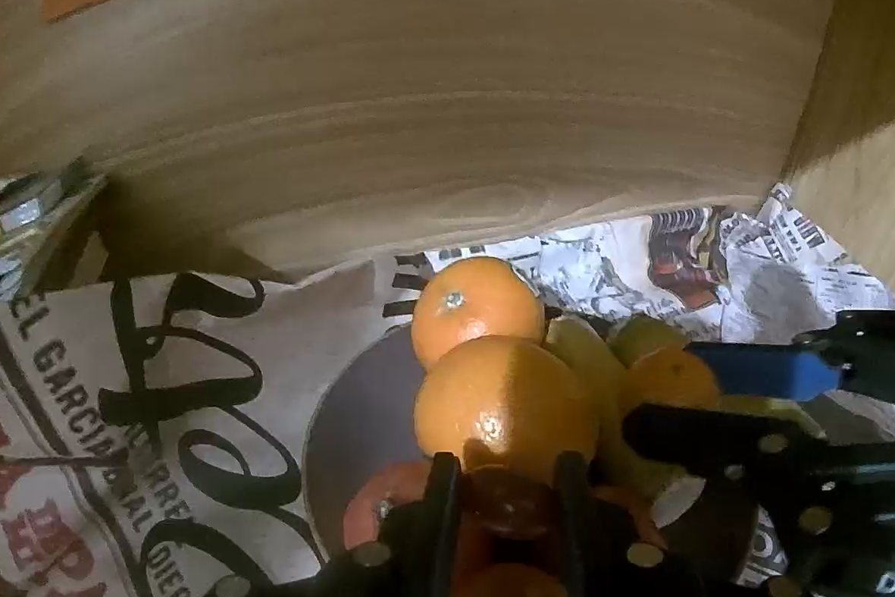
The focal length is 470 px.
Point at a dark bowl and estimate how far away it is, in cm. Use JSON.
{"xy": [352, 436], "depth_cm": 18.8}
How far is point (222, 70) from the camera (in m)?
0.151
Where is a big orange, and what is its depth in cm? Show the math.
Position in the image: (503, 402)
Edges: (418, 391), (597, 422)
Apparent size = √((597 − 418)² + (422 − 391)²) = 182 px
Physical size ≈ 6.1 cm
Distance from the camera = focal length × physical size ÷ apparent size = 470 × 6.1 ÷ 182 = 15.8 cm
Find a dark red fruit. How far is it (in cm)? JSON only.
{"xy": [511, 501], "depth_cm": 12.3}
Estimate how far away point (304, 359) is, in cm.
21.2
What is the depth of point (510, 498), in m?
0.123
